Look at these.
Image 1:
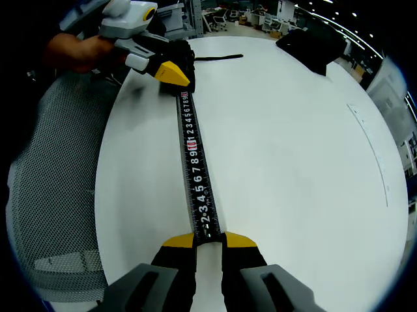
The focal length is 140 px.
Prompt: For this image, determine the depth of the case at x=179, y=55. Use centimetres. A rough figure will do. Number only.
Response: 16

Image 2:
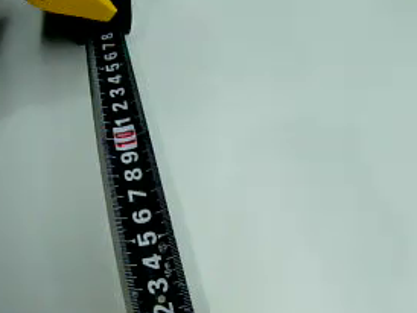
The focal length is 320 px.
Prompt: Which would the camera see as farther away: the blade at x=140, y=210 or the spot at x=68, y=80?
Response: spot at x=68, y=80

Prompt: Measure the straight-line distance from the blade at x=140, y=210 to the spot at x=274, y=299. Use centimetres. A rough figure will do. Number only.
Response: 7

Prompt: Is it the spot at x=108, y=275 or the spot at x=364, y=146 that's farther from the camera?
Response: spot at x=364, y=146

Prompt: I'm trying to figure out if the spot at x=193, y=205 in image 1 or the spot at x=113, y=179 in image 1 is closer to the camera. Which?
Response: spot at x=193, y=205 in image 1

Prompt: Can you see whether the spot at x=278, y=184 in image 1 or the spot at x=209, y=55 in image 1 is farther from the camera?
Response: spot at x=209, y=55 in image 1

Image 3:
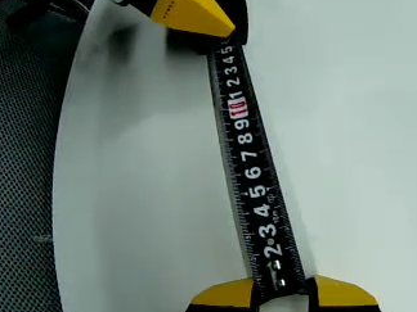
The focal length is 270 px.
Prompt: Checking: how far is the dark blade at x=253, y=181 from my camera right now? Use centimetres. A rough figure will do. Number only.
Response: 13

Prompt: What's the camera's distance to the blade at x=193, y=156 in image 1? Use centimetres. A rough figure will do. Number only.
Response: 14

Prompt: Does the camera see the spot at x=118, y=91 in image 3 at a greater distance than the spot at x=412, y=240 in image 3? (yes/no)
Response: yes

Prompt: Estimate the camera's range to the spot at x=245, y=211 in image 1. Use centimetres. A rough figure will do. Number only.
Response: 13

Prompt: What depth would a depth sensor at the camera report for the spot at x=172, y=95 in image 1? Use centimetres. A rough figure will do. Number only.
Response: 21

